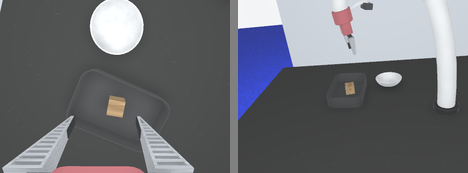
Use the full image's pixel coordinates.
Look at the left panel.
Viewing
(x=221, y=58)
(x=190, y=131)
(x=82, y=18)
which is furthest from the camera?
(x=190, y=131)

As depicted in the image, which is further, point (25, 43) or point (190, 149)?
point (190, 149)

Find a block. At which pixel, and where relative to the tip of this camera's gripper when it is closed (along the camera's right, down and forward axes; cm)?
(116,106), offset (1.5, 0.5, 14.5)

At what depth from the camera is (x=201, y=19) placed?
0.323 metres

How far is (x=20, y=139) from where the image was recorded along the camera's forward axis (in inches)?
14.74

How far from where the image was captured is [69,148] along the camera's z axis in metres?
0.381

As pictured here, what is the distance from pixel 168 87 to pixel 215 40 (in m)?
0.161

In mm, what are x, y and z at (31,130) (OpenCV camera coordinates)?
(-231, 122, 370)

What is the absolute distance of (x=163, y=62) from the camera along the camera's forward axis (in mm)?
341

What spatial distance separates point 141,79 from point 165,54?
86mm

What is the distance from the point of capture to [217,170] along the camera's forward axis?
0.400m

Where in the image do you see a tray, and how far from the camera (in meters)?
[111, 127], 0.368 meters

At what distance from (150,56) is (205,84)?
0.167 metres

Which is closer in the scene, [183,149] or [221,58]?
[221,58]

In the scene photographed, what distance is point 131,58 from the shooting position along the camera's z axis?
33.8 centimetres

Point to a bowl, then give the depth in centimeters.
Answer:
(116, 26), 32.0 centimeters

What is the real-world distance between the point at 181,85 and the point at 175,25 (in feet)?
0.498

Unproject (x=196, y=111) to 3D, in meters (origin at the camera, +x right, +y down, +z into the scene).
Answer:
(0.225, 0.068, 0.366)

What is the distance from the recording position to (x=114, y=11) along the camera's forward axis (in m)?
0.309

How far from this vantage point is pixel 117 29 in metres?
0.321
